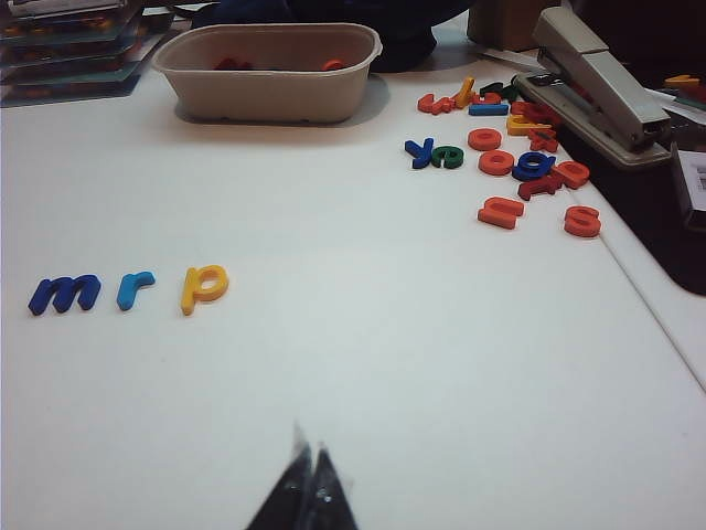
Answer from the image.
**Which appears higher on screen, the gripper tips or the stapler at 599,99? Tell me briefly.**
The stapler at 599,99 is higher in the shot.

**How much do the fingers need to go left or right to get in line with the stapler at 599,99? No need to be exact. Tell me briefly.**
Best guess: 173 mm right.

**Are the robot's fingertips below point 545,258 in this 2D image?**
Yep.

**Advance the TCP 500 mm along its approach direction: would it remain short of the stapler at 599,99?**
nope

